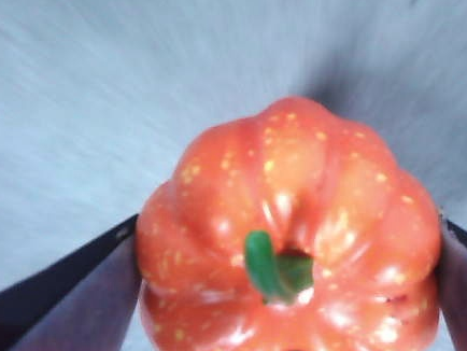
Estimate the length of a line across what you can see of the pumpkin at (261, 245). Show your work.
Actual size ~ 6.4 cm
Edges: (136, 245), (439, 245)
Apparent size = 439 - 136 = 303 px
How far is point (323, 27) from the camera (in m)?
0.196
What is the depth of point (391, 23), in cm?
19.5
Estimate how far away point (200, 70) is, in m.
0.201
